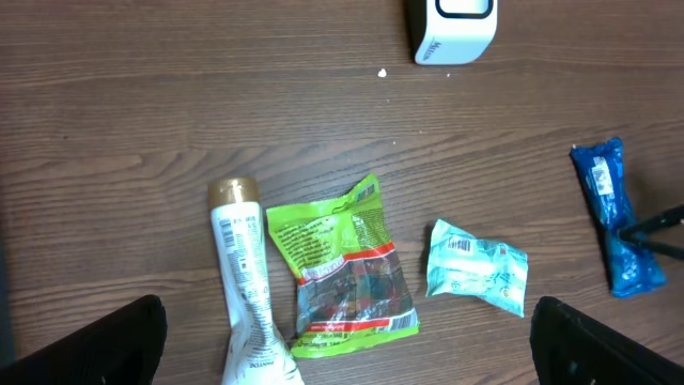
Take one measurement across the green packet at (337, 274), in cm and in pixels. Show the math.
Actual span ≈ 15.5 cm
Edge pixels: (317, 202), (359, 349)
Apparent span = √((359 - 317)² + (349 - 202)²) = 153 px
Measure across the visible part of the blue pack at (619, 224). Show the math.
Actual span ≈ 19.0 cm
Edge pixels: (596, 145), (640, 291)
Apparent span = √((640 - 596)² + (291 - 145)²) = 152 px
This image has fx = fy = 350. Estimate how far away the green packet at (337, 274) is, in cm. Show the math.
Depth = focal length · actual span / apparent span = 350 · 15.5 / 153 = 35.5 cm
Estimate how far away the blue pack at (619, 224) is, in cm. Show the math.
Depth = focal length · actual span / apparent span = 350 · 19.0 / 152 = 43.8 cm
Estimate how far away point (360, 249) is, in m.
0.341
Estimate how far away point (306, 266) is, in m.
0.332
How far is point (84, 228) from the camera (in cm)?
33.6
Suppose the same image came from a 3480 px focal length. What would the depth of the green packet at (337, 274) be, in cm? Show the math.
Depth = focal length · actual span / apparent span = 3480 · 15.5 / 153 = 352.5 cm
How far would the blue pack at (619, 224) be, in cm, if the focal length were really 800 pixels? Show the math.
Depth = focal length · actual span / apparent span = 800 · 19.0 / 152 = 100.0 cm
